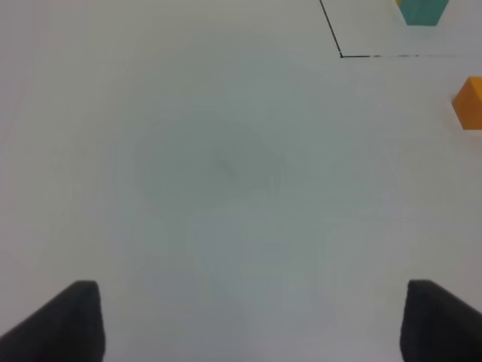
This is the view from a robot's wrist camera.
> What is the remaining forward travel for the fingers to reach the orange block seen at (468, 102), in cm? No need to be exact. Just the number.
37
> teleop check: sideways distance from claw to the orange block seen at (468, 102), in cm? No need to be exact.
right 23
